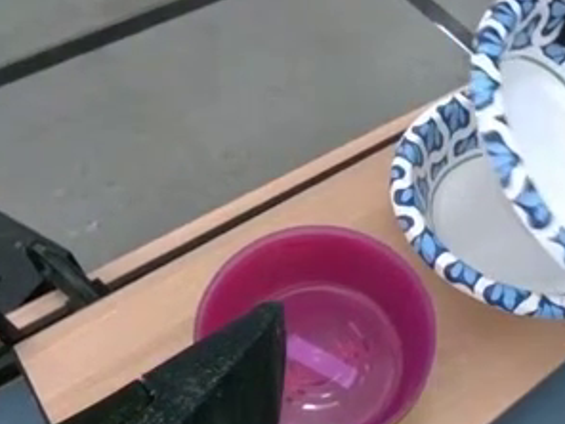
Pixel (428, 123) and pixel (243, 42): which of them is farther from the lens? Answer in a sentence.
In this photo, of pixel (428, 123) and pixel (243, 42), the more distant one is pixel (243, 42).
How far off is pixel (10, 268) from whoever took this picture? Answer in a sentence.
Pixel (10, 268) is at a depth of 75 centimeters.
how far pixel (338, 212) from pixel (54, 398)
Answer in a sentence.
distance from pixel (338, 212) to pixel (54, 398) is roughly 20 centimeters
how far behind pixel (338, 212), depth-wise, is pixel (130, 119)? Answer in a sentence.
Relative to the camera, pixel (130, 119) is deeper than pixel (338, 212) by 118 centimeters.
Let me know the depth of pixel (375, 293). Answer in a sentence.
The distance between the camera and pixel (375, 293) comes out to 34 centimeters.
